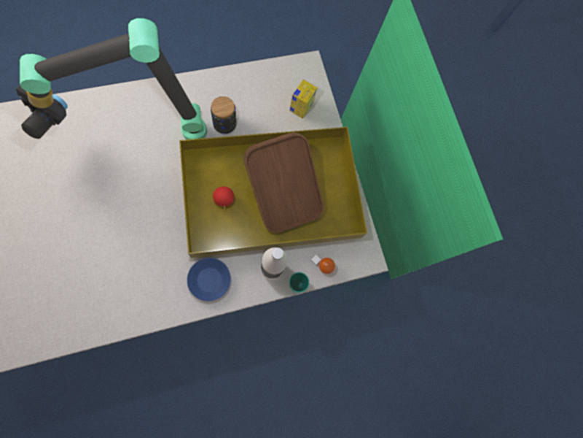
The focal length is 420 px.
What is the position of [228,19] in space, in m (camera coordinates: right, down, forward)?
(-0.376, -1.187, 2.478)

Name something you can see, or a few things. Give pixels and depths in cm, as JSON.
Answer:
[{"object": "box", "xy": [302, 98], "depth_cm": 147.7}, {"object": "jar", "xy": [224, 114], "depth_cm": 141.7}, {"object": "plate", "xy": [208, 279], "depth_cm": 139.3}]

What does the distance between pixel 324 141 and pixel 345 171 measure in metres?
0.141

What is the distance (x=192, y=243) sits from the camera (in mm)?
1419

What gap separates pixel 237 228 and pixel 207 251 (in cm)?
15.3

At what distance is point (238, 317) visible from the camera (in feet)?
6.706

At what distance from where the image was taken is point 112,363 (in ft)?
6.344

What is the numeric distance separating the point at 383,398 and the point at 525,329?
843 millimetres

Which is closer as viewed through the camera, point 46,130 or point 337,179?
point 46,130

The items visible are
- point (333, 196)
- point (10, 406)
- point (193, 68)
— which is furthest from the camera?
point (193, 68)

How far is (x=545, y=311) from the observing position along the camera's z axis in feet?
7.255

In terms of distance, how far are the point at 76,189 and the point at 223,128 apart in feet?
1.785

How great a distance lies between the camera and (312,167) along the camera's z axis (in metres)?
1.377

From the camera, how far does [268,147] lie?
1334 millimetres

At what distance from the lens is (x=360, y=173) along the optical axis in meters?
2.259

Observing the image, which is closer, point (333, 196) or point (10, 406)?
point (333, 196)

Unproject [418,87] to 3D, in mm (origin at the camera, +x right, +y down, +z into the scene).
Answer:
(453, -468, 1481)

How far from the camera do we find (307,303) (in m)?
2.096
